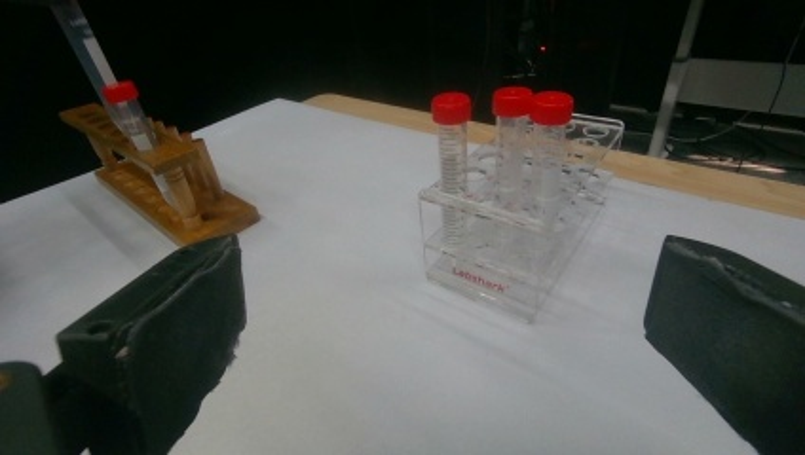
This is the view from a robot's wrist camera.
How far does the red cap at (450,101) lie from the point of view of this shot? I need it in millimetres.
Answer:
The depth is 219 mm.
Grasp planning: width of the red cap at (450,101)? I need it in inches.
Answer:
I'd say 0.8 in.
